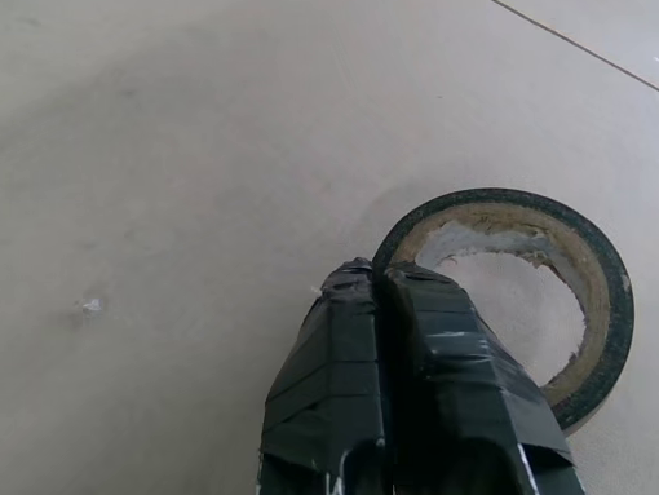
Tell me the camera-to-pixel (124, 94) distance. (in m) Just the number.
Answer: 0.146
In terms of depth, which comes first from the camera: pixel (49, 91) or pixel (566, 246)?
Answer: pixel (566, 246)
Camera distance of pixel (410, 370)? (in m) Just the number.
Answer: 0.066
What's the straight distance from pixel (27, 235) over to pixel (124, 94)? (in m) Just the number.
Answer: 0.050
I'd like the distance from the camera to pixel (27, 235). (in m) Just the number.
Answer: 0.121
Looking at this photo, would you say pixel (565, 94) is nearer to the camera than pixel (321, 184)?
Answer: No.
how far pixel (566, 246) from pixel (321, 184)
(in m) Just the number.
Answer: 0.061
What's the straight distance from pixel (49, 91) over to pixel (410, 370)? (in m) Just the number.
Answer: 0.134
